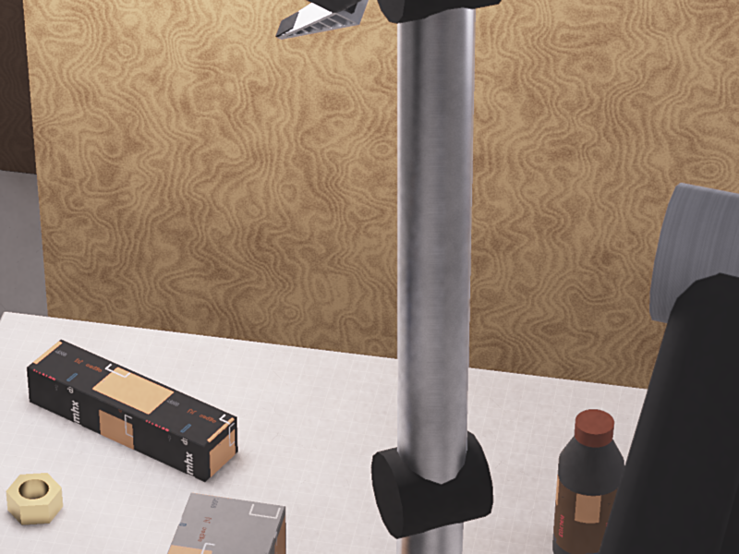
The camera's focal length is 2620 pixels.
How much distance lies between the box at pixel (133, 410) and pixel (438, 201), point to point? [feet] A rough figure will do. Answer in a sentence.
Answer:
Going straight from the box at pixel (133, 410) to pixel (438, 201) covers 2 feet.
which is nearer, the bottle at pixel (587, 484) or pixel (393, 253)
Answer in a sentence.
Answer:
Of the bottle at pixel (587, 484) and pixel (393, 253), the one in front from the camera's view is the bottle at pixel (587, 484).
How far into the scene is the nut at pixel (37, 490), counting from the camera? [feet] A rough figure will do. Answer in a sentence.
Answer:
The estimated depth of the nut at pixel (37, 490) from the camera is 7 feet.
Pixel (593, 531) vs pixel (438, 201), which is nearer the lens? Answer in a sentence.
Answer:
Of pixel (593, 531) and pixel (438, 201), the shallower in depth is pixel (438, 201).
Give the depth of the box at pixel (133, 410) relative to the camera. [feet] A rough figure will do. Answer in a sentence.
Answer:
The distance between the camera and the box at pixel (133, 410) comes out to 7 feet.
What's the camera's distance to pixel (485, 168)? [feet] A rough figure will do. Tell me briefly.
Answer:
The camera sees pixel (485, 168) at a depth of 8 feet.
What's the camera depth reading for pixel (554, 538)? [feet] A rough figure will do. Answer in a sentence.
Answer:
Relative to the camera, pixel (554, 538) sits at a depth of 7 feet.
